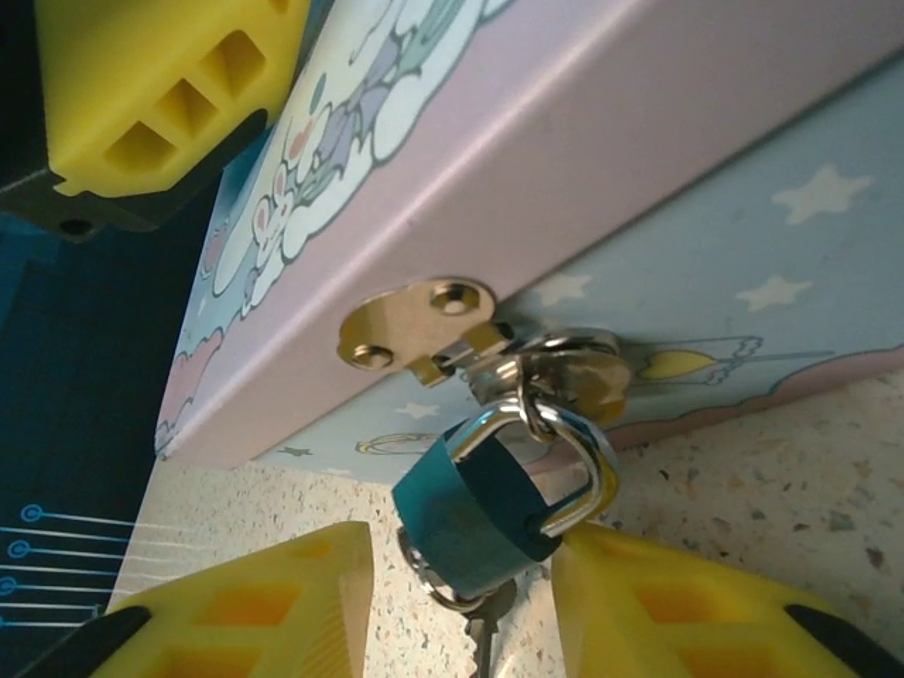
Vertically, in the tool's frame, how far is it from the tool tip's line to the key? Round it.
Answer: down 3 cm
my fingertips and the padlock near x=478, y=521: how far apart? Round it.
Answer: 2 cm
